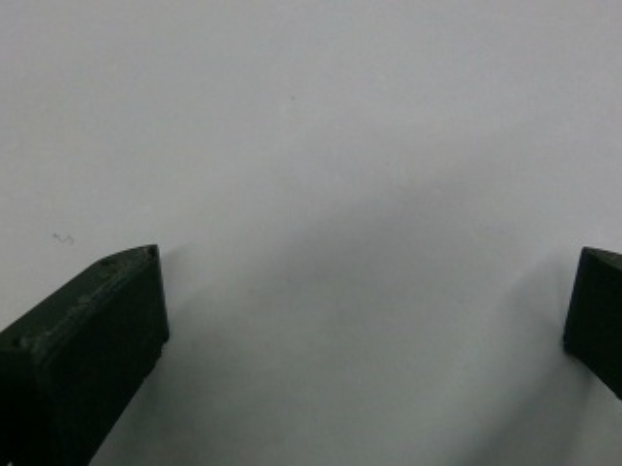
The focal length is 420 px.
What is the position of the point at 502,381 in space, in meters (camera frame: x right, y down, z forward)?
(0.044, 0.034, 0.094)

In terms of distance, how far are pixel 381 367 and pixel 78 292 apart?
0.212 feet

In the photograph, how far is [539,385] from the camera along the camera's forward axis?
0.09 m

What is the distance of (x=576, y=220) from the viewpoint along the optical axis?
0.361ft

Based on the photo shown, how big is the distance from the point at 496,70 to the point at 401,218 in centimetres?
6.4

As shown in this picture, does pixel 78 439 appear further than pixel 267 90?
No

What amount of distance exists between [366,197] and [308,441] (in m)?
0.06

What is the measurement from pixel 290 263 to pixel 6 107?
0.11m

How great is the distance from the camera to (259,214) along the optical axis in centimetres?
11.7

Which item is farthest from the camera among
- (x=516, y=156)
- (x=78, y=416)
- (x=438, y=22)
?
(x=438, y=22)

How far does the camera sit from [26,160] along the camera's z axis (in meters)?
0.13

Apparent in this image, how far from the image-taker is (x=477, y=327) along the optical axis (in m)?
0.10

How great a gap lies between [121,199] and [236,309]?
48 millimetres

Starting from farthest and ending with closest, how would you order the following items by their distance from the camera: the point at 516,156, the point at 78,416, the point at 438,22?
the point at 438,22 > the point at 516,156 > the point at 78,416

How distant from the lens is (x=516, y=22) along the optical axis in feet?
0.47

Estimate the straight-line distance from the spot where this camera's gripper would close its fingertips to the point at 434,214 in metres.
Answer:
0.02

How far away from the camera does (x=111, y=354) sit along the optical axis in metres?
0.07

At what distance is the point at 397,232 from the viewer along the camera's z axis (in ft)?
0.37

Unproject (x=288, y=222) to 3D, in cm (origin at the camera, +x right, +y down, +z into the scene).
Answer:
(-0.6, -0.3, 11.6)

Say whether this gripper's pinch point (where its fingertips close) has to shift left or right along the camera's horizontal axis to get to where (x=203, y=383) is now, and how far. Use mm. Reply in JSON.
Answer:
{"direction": "left", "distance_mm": 39}

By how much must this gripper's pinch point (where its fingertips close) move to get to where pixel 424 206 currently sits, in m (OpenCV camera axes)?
(0.017, -0.015, 0.002)

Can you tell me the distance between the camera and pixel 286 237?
11.4 cm

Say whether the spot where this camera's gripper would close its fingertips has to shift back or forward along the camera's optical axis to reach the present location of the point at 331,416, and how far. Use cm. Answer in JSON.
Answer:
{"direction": "back", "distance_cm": 1.9}

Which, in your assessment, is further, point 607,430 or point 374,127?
point 374,127

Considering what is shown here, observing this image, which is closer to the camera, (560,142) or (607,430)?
(607,430)

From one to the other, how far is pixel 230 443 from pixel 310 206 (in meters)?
0.06

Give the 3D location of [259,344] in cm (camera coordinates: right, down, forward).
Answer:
(-1.2, 2.7, 10.2)
